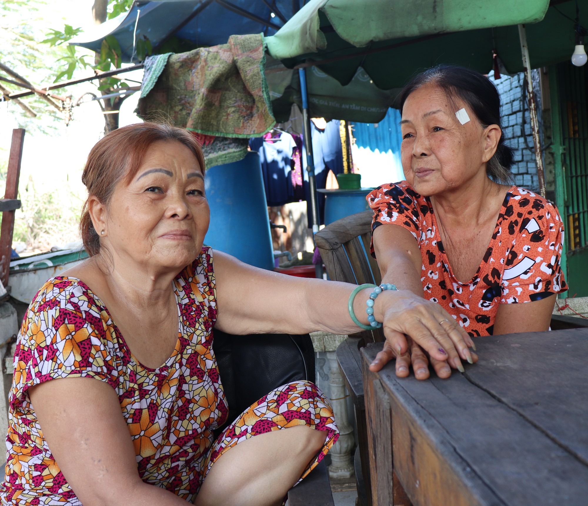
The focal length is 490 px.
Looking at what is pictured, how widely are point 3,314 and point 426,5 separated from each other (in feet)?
10.4

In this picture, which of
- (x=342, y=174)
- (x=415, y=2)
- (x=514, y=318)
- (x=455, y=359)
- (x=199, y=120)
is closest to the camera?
(x=455, y=359)

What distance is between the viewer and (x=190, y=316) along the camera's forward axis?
161cm

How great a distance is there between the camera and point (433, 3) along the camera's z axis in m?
2.58

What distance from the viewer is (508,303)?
71.3 inches

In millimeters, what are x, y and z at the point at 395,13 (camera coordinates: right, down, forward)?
(553, -1308, 2676)

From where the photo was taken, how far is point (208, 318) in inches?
64.9

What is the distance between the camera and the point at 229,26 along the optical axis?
5336 millimetres

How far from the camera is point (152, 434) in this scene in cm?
140

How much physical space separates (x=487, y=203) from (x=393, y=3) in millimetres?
1345

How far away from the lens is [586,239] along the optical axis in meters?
5.38

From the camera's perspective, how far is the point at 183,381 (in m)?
1.53

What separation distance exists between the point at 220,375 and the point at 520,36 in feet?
9.29

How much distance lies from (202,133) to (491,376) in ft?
9.73

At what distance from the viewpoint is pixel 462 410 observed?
2.64 feet

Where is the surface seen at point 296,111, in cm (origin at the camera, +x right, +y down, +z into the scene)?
(4, -207, 716)

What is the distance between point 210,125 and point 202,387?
242 cm

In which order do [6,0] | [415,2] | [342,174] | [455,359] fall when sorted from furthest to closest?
[6,0] → [342,174] → [415,2] → [455,359]

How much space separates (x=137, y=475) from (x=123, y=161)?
861mm

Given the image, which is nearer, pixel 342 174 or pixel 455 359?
pixel 455 359

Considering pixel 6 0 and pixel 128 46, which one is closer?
pixel 128 46

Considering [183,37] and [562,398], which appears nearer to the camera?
[562,398]

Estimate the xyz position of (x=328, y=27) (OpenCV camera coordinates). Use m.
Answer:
(0.25, -1.62, 3.52)
